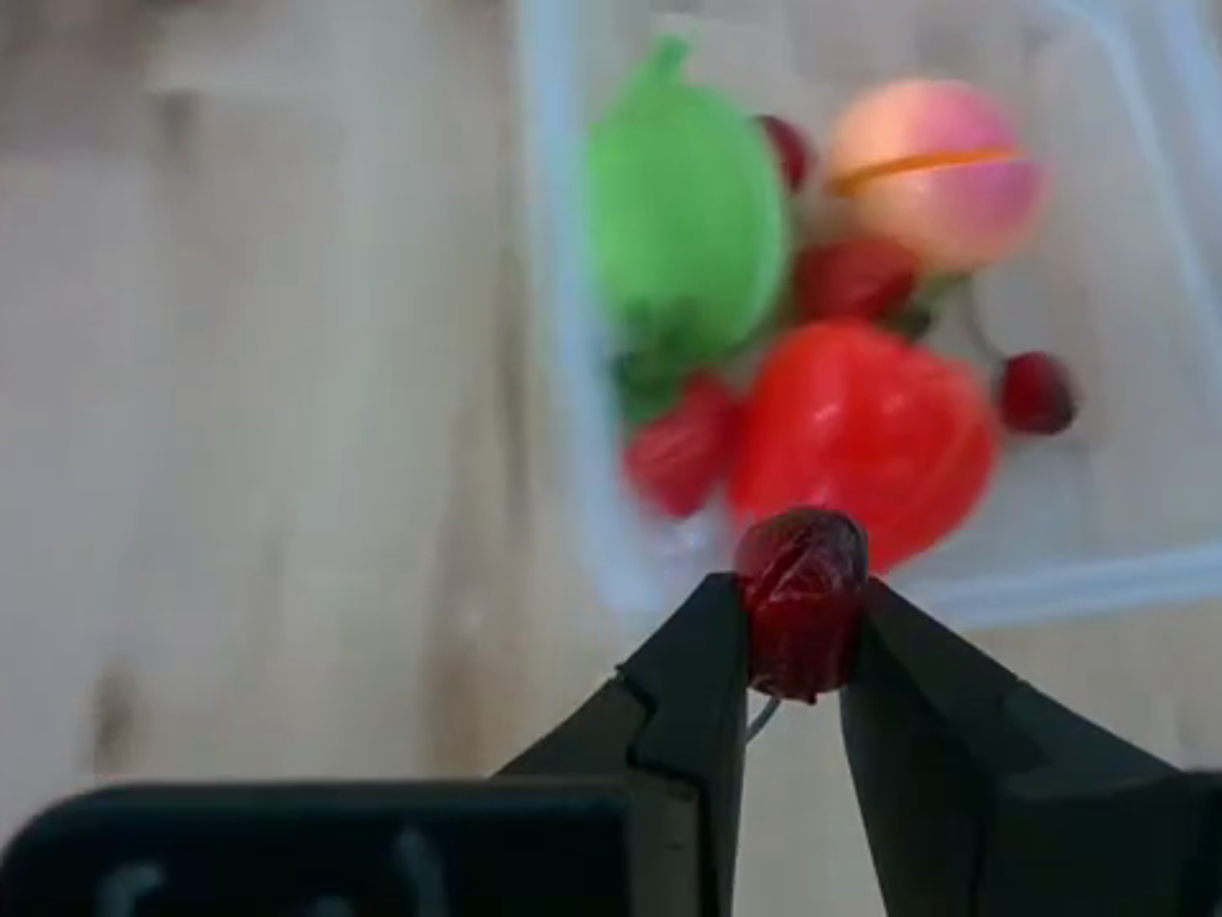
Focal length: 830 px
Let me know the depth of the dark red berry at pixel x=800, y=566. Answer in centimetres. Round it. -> Around 9 cm.
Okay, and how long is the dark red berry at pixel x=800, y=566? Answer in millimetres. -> Around 22 mm.
